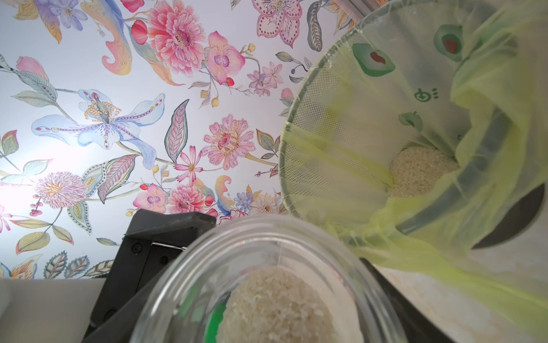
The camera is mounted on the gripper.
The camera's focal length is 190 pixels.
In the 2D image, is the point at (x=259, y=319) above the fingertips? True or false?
False.

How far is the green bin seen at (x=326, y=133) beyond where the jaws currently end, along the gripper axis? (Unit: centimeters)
Roughly 23.2 centimeters.

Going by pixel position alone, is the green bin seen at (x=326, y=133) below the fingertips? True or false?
False.

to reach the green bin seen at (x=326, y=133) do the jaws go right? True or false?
True.

